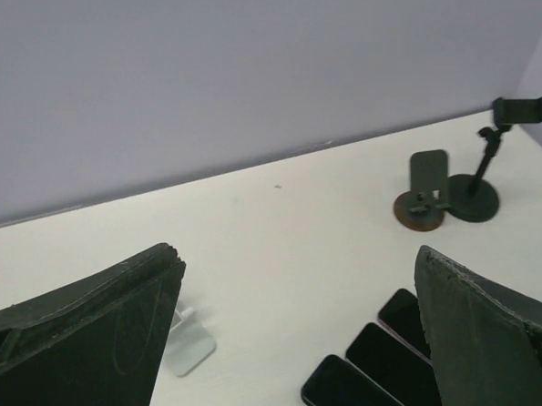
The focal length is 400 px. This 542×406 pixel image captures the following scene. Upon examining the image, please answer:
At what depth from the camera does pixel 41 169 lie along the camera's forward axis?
0.72m

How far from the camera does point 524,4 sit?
2.342 feet

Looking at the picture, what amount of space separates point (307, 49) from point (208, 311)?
0.46 meters

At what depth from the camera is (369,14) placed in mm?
655

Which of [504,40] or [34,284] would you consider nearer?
[34,284]

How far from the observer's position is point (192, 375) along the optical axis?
0.55m

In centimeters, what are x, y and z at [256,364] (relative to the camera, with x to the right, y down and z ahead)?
(-1.9, 22.6, 55.3)

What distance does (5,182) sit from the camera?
2.348 ft

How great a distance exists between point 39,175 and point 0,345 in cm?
75.0

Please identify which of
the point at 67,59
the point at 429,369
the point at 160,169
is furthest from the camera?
the point at 160,169

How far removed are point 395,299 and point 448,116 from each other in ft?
1.68

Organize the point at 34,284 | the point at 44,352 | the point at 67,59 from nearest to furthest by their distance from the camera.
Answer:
the point at 44,352 < the point at 67,59 < the point at 34,284

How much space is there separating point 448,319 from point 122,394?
90 mm

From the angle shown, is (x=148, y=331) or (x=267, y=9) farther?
(x=267, y=9)

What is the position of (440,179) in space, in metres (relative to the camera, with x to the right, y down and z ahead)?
(0.281, -0.039, 0.632)

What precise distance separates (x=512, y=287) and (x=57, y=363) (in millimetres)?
675

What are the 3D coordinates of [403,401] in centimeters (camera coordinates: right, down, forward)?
(17.2, 26.0, 49.6)

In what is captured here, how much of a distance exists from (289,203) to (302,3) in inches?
13.34

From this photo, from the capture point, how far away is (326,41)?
0.67 meters

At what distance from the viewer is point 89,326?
9.3 cm

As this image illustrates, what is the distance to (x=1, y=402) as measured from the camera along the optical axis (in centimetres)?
6.9

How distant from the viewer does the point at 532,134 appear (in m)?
0.86
